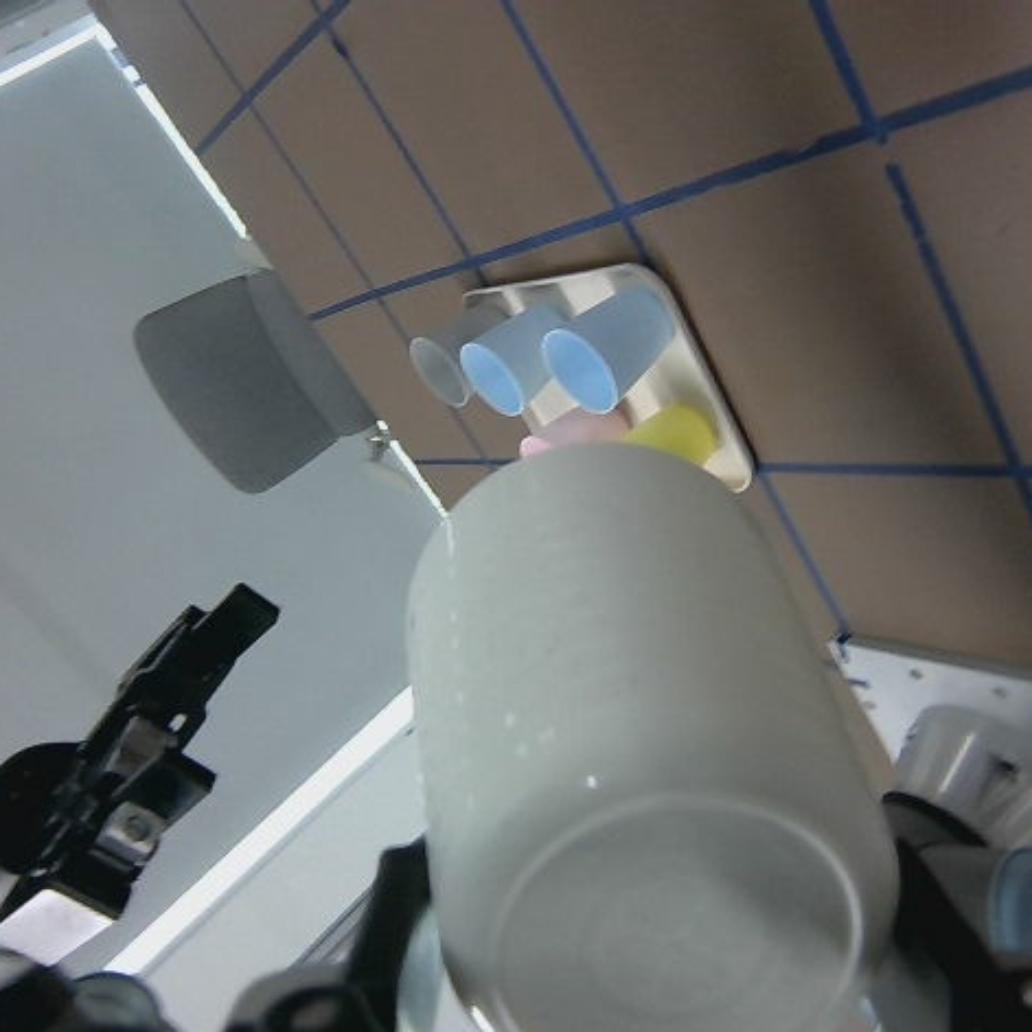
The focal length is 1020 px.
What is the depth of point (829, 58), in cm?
55.5
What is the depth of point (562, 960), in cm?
12.5
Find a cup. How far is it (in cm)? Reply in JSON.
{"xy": [614, 340], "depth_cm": 76.4}
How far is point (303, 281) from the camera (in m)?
1.296
